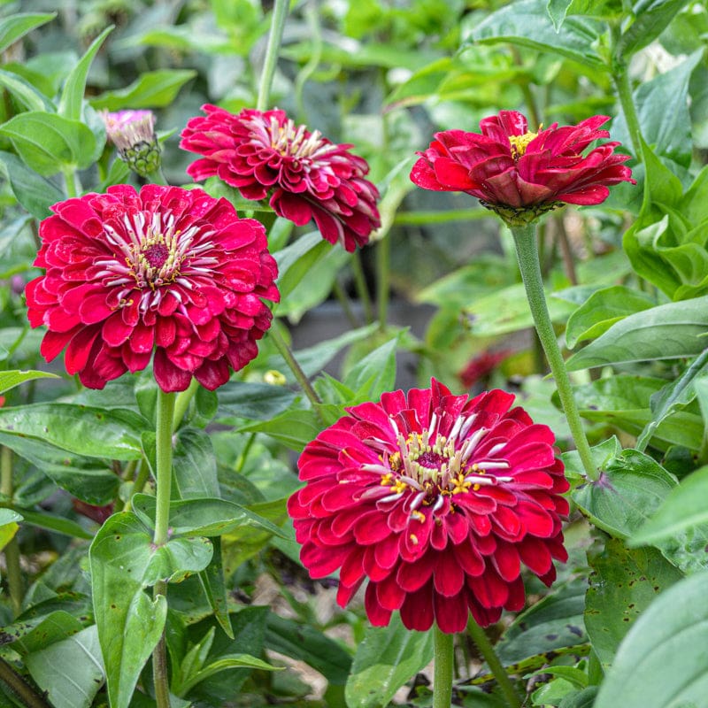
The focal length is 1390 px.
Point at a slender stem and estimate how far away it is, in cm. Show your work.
Pixel: (550, 340)
Edges: (517, 227), (591, 480)
Size in pixels = √((591 - 517)² + (480 - 227)²) = 264 px
Actual size ≈ 9.6 cm
Depth = focal length × actual size / size in pixels = 1390 × 9.6 / 264 = 50.5 cm
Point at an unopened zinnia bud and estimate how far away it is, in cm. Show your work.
Pixel: (134, 139)
Edges: (119, 111), (153, 171)
Size in pixels = √((153 - 119)² + (171 - 111)²) = 69 px
Actual size ≈ 3.0 cm
Depth = focal length × actual size / size in pixels = 1390 × 3.0 / 69 = 60.4 cm
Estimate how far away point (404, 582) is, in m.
0.46
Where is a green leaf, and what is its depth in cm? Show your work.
Pixel: (203, 517)
Edges: (133, 506), (281, 531)
Size in pixels = √((281 - 133)² + (531 - 506)²) = 150 px
Actual size ≈ 5.9 cm
Depth = focal length × actual size / size in pixels = 1390 × 5.9 / 150 = 54.7 cm
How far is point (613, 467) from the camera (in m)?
0.54
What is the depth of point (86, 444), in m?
0.57
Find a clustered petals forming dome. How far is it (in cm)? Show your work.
Pixel: (431, 507)
Edges: (290, 510), (566, 502)
Size in pixels = √((566 - 290)² + (510 - 502)²) = 276 px
Actual size ≈ 9.6 cm
Depth = focal length × actual size / size in pixels = 1390 × 9.6 / 276 = 48.3 cm
